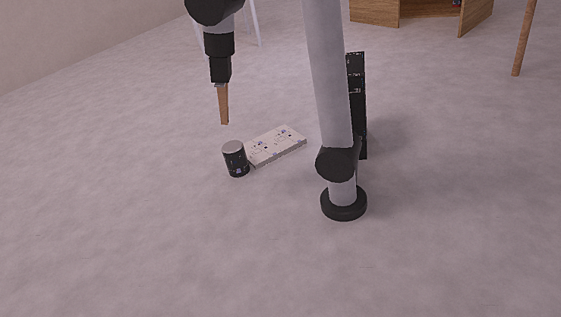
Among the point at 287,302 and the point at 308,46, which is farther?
the point at 287,302

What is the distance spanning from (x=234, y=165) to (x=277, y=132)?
0.875ft

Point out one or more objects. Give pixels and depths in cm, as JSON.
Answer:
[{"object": "book", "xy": [272, 145], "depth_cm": 121.7}, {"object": "box", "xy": [357, 97], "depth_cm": 96.3}, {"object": "can", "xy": [235, 158], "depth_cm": 108.4}]

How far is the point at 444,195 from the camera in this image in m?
0.910

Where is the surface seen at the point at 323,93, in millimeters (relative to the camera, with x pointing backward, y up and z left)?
(-711, 139, -91)

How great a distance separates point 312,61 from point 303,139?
0.552m

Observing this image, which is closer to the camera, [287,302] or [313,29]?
[313,29]

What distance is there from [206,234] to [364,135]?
0.558m

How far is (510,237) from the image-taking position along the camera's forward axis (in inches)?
30.37

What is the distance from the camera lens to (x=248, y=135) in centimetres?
134.8

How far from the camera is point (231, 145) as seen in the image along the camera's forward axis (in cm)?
109.6

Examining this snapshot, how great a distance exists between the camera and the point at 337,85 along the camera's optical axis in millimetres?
696

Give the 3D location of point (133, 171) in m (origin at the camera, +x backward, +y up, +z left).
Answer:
(-1.279, -0.050, 0.557)

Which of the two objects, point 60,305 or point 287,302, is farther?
point 60,305

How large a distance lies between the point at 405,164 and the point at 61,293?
1019 millimetres

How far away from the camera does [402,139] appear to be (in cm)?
114.6

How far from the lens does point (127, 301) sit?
817 millimetres

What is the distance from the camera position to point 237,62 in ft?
6.873
